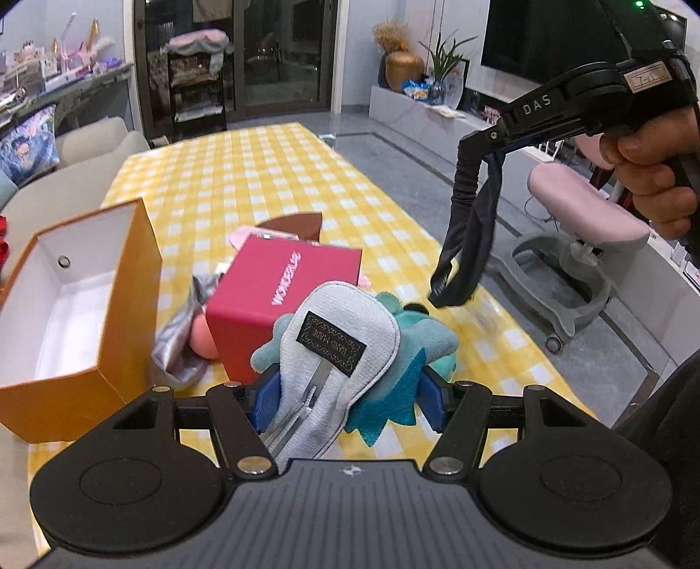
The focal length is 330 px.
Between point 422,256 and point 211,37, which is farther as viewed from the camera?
point 211,37

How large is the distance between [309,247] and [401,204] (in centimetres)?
119.5

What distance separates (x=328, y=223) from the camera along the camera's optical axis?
55.1 centimetres

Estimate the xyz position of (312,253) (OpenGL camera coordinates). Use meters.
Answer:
(-0.037, 0.037, -0.306)

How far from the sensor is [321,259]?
301 mm

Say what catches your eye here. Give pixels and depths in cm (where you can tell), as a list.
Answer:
- dark garment (459, 280)
- pink cloth (240, 236)
- red box (279, 302): 25.8 cm
- grey pouch (337, 363): 12.8 cm

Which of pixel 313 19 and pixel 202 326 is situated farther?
pixel 313 19

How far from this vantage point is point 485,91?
168.9 centimetres

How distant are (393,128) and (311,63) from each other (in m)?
1.002

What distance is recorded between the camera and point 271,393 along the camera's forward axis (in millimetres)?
121

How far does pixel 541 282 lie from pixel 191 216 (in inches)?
47.25

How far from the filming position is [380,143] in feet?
6.696

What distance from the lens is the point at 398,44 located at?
2.018 m

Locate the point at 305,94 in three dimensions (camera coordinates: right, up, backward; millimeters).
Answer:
(-422, 1789, -2557)

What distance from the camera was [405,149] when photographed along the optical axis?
1.986 m

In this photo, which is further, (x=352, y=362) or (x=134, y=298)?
(x=134, y=298)

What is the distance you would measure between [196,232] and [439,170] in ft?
5.285

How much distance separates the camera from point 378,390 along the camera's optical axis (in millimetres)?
125
